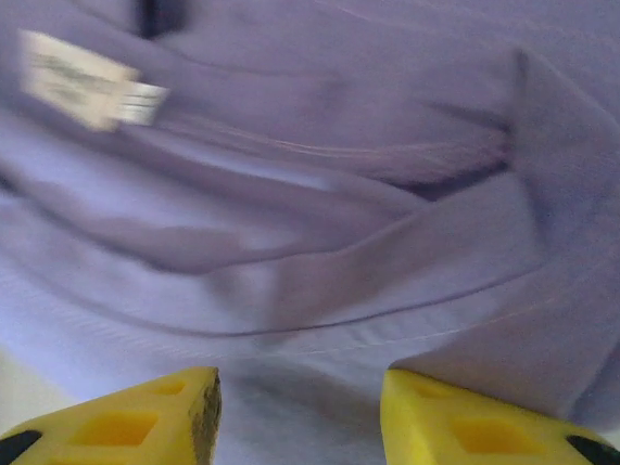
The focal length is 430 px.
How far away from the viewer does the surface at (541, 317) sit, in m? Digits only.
0.078

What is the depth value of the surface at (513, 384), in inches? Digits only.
3.1

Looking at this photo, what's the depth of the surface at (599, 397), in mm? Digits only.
79

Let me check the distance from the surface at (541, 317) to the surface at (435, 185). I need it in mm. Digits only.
33

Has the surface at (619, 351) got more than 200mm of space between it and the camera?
no

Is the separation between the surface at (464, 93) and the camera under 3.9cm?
no

